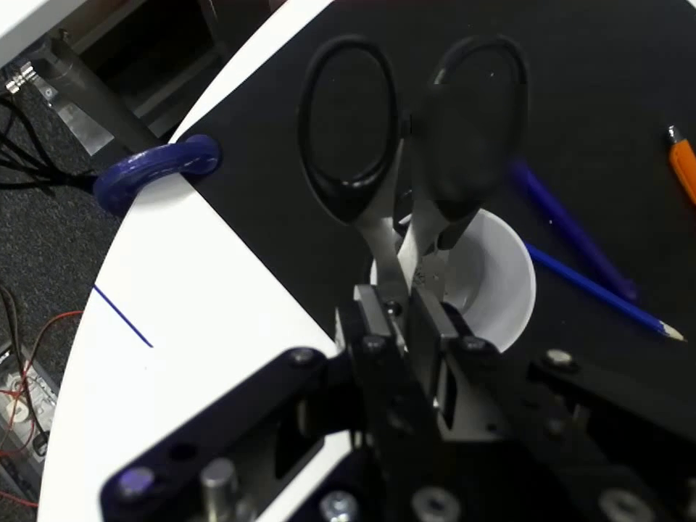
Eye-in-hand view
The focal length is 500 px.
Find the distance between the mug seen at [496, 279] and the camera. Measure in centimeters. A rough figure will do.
31 cm
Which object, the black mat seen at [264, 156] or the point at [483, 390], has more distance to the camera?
the black mat seen at [264, 156]
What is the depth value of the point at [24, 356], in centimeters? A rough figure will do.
103 cm
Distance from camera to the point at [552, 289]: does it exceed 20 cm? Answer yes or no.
yes
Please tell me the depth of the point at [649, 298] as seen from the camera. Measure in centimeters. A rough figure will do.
38 cm
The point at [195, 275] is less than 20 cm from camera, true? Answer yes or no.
no
